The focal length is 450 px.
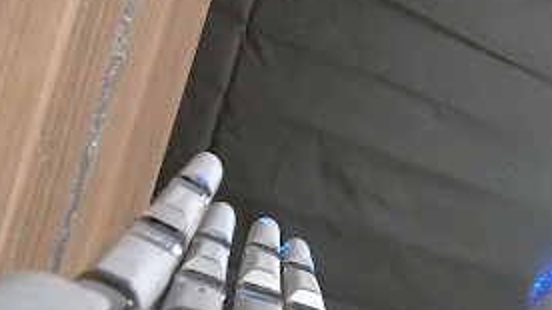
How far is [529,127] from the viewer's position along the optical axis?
0.618 metres

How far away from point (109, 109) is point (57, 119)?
7.7cm

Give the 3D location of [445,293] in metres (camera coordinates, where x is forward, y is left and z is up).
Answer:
(0.597, -0.244, -0.183)

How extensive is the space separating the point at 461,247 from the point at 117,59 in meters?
0.487

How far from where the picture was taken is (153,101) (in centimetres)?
47.2

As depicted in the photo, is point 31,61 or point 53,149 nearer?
point 31,61

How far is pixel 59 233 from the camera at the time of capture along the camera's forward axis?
0.331 meters

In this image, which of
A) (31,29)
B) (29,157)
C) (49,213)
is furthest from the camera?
(49,213)

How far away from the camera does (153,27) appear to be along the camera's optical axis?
41.2 cm

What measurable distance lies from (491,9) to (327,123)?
10.80 inches

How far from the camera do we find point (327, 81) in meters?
0.610

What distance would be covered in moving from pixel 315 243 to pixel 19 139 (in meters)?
0.407

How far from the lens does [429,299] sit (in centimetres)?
59.6

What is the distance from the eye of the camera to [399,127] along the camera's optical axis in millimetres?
610

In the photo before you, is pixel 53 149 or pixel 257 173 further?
pixel 257 173

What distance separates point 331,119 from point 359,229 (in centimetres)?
14.2

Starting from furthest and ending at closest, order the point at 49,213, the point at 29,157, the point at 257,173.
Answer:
the point at 257,173, the point at 49,213, the point at 29,157

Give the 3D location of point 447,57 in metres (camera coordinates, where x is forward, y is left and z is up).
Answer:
(0.619, -0.239, 0.122)

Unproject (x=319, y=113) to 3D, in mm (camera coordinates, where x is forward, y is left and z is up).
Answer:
(607, -61, 48)

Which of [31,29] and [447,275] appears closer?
[31,29]

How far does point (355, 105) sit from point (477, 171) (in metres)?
0.196

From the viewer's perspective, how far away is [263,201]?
0.597m

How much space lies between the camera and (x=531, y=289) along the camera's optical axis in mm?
602
